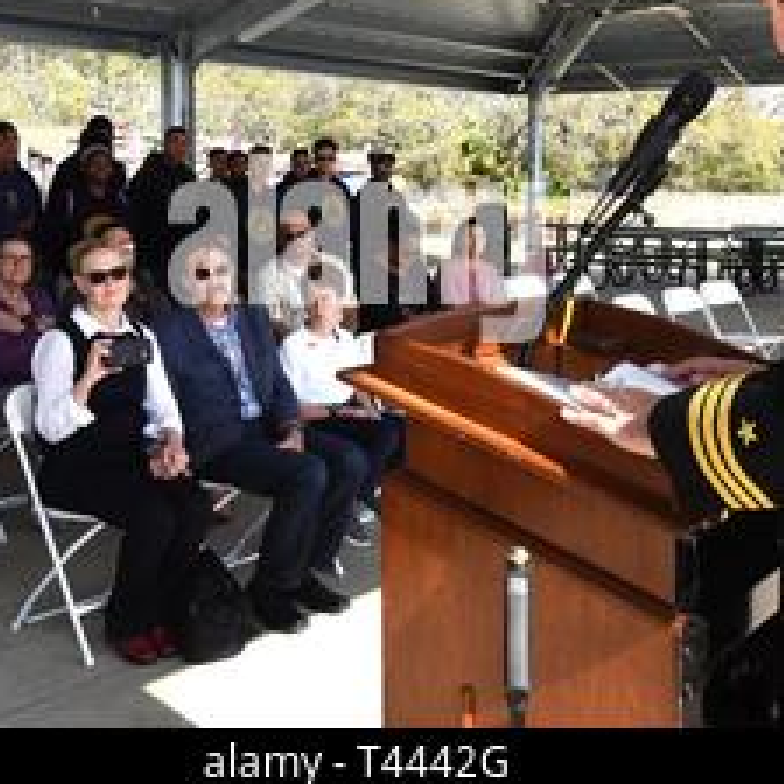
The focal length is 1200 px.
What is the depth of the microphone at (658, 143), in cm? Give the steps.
Edges: (698, 71), (593, 233)
True size across the view ≈ 23.9 cm
Size in pixels = √((698 - 593)² + (233 - 71)²) = 193 px
Distance from the camera = focal length × true size / size in pixels = 1200 × 23.9 / 193 = 148.6 cm
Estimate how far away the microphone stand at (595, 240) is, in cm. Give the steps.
Edges: (658, 141), (529, 365)
True size across the view ≈ 32.8 cm
Size in pixels = √((658 - 529)² + (365 - 141)²) = 258 px
Distance from the camera = focal length × true size / size in pixels = 1200 × 32.8 / 258 = 152.6 cm
